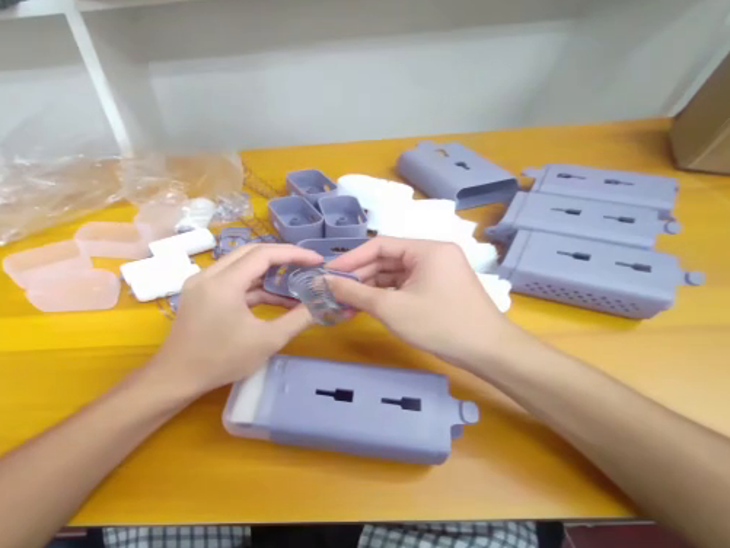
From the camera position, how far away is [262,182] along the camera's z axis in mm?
557

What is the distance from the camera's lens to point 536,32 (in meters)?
0.89

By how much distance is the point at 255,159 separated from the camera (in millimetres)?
584

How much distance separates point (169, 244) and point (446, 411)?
30.7 centimetres

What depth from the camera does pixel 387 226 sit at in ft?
1.55

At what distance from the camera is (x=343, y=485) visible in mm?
277

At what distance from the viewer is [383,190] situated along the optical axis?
1.708ft

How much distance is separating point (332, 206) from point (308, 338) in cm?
21.3

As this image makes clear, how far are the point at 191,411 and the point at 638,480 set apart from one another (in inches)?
10.31

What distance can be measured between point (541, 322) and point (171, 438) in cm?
31.5

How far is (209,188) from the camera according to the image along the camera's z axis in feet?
1.61

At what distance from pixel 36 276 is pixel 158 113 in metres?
0.65

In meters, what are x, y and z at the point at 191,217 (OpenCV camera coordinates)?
(-0.176, -0.078, 0.455)

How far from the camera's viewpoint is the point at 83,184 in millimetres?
499

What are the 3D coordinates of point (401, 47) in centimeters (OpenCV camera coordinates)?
(4.7, -49.8, 87.5)

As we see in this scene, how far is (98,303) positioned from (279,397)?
215 millimetres

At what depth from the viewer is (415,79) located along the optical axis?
36.34 inches

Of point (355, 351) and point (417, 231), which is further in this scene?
point (417, 231)

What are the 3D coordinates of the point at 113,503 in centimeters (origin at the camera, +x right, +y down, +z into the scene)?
(-15.2, 18.9, 24.5)
